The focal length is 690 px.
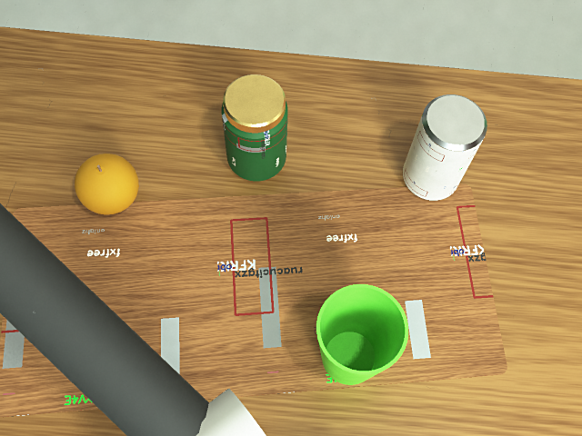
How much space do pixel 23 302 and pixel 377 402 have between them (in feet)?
1.379

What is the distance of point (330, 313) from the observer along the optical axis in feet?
2.102

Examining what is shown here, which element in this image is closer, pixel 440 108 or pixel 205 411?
pixel 205 411

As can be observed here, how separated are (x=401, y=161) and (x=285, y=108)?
0.580 feet

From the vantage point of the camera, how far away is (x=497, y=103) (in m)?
0.838

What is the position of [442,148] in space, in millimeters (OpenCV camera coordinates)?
(149, -69, 674)

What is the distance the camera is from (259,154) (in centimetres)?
72.5

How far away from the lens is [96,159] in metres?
0.726

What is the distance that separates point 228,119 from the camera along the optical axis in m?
0.691

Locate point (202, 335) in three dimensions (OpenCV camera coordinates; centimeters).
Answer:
(-9.0, 12.0, 71.1)

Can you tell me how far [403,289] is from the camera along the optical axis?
73.6cm

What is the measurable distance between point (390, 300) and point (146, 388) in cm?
30.5

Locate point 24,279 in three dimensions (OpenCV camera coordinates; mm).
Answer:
(-137, 32, 363)

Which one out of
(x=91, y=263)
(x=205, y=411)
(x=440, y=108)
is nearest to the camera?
(x=205, y=411)

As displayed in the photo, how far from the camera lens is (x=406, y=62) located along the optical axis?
172.5 cm

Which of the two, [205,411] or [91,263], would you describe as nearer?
[205,411]

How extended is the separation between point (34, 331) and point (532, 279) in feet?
1.807

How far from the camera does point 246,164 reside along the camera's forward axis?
747mm

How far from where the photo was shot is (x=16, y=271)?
364mm

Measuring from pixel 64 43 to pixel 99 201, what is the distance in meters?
0.252

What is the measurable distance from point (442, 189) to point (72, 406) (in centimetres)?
43.8

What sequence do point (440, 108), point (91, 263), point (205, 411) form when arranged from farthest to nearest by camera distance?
point (91, 263) → point (440, 108) → point (205, 411)
